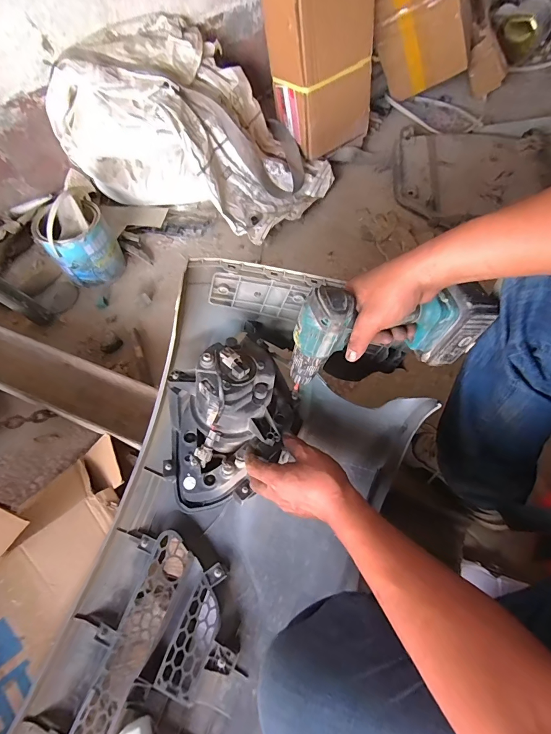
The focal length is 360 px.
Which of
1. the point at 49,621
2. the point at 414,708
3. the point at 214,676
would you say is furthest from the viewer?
the point at 49,621

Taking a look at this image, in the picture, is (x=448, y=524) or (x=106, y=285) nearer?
(x=448, y=524)

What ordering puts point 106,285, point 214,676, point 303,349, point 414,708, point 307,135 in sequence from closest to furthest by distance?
point 414,708 < point 303,349 < point 214,676 < point 106,285 < point 307,135

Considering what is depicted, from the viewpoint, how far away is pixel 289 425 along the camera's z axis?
0.540 m

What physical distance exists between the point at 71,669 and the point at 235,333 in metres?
0.600

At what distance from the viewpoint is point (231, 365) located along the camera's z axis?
0.469 m

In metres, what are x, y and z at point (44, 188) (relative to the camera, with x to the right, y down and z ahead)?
(-0.730, -0.563, 1.145)

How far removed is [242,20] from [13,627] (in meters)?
1.667

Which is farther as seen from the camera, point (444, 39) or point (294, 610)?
point (444, 39)

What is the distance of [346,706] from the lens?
303 millimetres

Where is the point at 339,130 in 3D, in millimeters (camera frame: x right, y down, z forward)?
(197, -720, 1100)

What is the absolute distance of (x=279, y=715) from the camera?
1.035ft

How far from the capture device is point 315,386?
0.575 meters

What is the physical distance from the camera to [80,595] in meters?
0.590

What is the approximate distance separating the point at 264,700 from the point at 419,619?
6.85 inches

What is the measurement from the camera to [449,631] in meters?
0.285

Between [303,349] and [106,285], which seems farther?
[106,285]

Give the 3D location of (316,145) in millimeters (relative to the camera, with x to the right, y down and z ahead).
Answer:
(127, -675, 1097)

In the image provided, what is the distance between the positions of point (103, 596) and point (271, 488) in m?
0.391

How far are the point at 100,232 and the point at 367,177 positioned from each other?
0.808m

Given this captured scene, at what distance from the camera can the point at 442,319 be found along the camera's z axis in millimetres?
433

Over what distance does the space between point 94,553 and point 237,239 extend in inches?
32.16

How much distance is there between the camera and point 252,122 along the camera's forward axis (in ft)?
3.510
